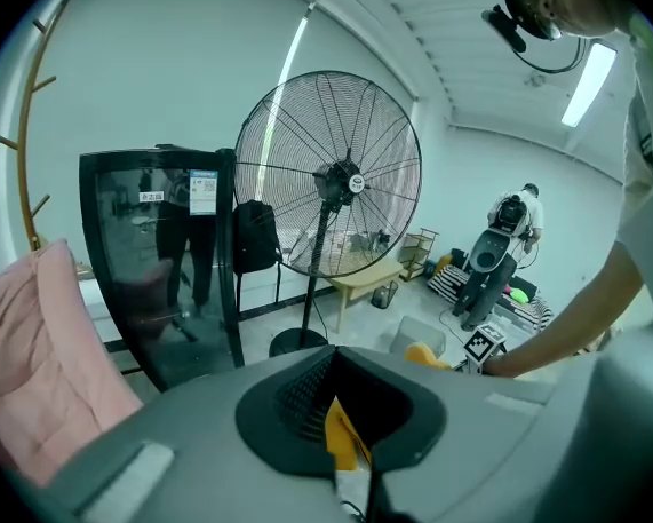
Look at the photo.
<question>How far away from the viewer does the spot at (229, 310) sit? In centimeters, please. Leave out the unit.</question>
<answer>52.9</answer>
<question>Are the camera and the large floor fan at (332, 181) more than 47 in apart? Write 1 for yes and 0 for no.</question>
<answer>0</answer>
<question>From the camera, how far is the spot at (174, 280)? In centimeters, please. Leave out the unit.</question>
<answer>38.1</answer>
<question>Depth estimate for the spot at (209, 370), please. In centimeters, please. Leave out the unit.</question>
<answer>56.0</answer>
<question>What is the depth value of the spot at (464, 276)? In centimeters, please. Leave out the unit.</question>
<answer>196.3</answer>
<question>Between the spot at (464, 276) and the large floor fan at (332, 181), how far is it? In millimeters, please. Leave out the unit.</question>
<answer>2364</answer>
